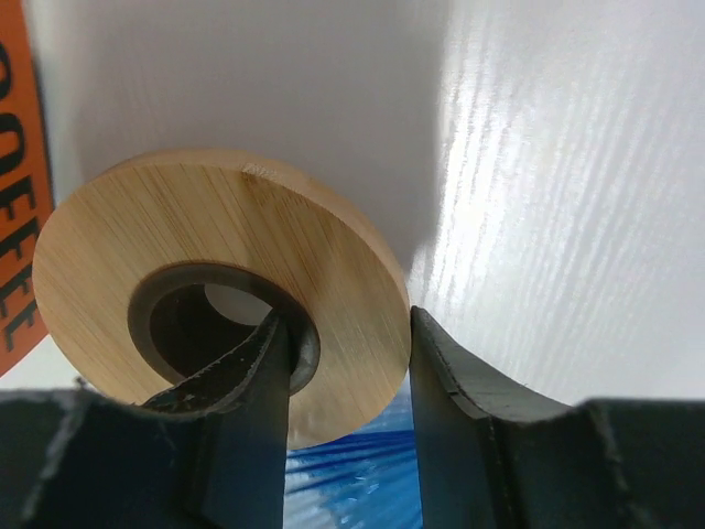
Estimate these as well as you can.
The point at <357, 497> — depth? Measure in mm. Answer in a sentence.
Along the camera's viewing axis, the point at <357, 497> is 225 mm out.
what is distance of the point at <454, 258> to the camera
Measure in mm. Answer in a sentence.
The point at <454, 258> lies at roughly 156 mm from the camera.
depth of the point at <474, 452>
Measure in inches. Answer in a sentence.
The point at <474, 452> has a depth from the camera of 2.4 in.
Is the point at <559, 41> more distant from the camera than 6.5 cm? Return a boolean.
true
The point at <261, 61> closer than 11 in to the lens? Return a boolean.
true
